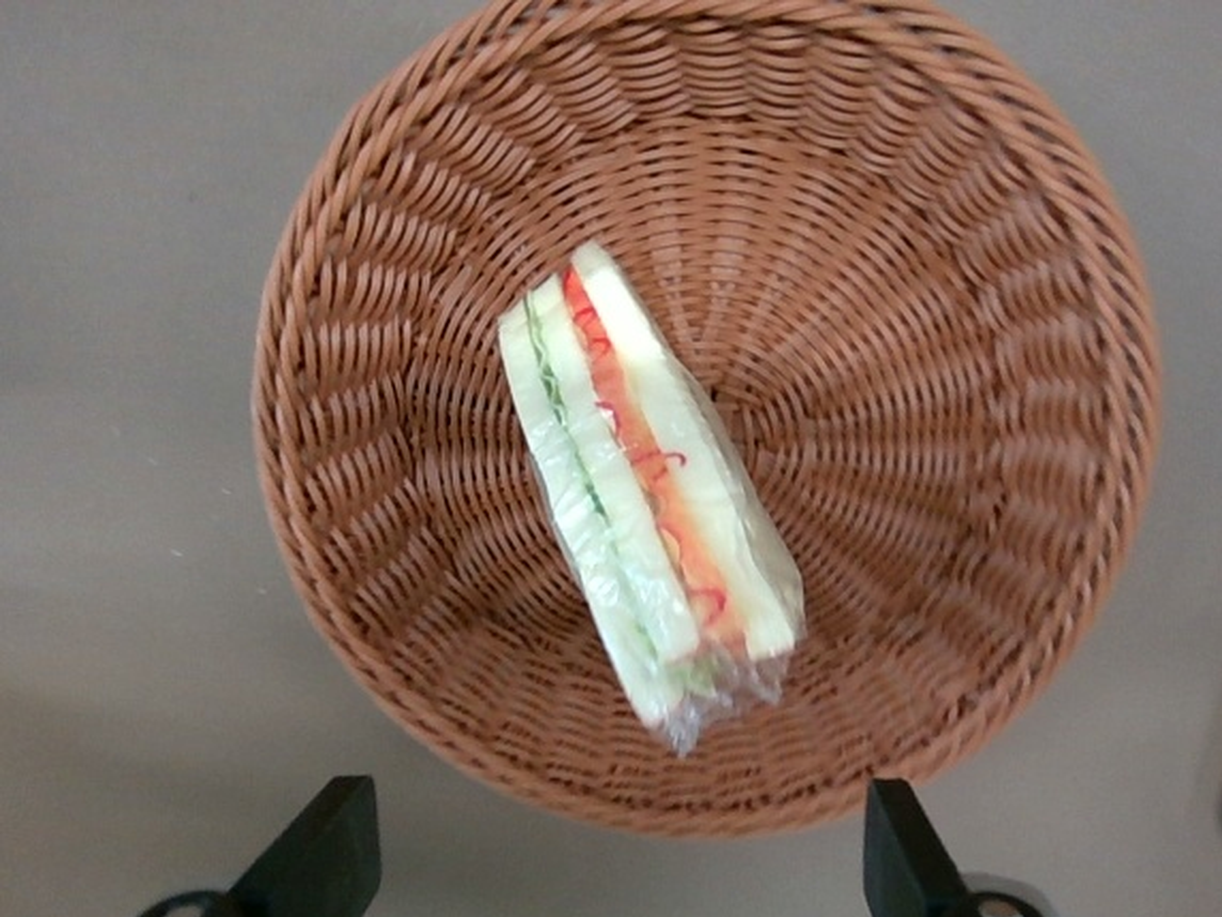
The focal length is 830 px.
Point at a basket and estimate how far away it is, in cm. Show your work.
Position in the image: (870, 236)
Endpoints: (255, 417), (1156, 417)
Size in the image = 1156 - 255 = 901 px
Actual size ≈ 28.7 cm
Distance from the camera = focal length · actual size / size in the image = 830 · 28.7 / 901 = 26.4 cm
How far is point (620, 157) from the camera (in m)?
0.280
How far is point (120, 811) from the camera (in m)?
0.376
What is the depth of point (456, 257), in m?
0.291
